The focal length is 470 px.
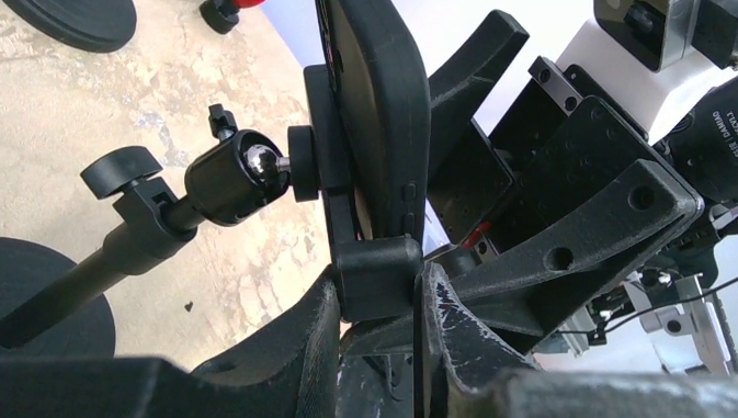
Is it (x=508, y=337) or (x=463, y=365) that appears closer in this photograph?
(x=463, y=365)

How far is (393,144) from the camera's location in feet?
0.357

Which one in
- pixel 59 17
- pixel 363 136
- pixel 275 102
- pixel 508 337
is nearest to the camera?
pixel 363 136

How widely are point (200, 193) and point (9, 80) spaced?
247 mm

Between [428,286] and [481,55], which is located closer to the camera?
[428,286]

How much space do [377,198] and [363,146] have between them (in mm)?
14

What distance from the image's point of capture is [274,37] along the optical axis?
0.686 metres

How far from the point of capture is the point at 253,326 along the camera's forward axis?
1.346ft

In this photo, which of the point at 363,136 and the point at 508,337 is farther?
the point at 508,337

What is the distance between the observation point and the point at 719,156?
194 millimetres

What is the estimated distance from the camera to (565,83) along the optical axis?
188 mm

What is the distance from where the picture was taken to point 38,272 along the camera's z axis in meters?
0.278

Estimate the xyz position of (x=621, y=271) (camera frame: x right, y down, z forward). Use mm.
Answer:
(86, 21, 154)

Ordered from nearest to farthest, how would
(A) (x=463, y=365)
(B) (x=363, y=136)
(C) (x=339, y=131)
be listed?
(A) (x=463, y=365)
(B) (x=363, y=136)
(C) (x=339, y=131)

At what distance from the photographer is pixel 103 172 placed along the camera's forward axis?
179 mm

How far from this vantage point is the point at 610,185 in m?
0.148

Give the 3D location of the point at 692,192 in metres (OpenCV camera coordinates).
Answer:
(0.104, -0.005, 0.141)

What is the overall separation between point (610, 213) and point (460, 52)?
102 mm

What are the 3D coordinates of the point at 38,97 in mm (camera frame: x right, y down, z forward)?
(-225, -77, 339)

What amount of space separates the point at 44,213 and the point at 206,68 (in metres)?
0.260

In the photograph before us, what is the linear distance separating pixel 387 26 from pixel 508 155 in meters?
0.125

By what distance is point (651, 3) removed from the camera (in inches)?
5.68

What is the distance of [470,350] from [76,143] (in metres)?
0.351
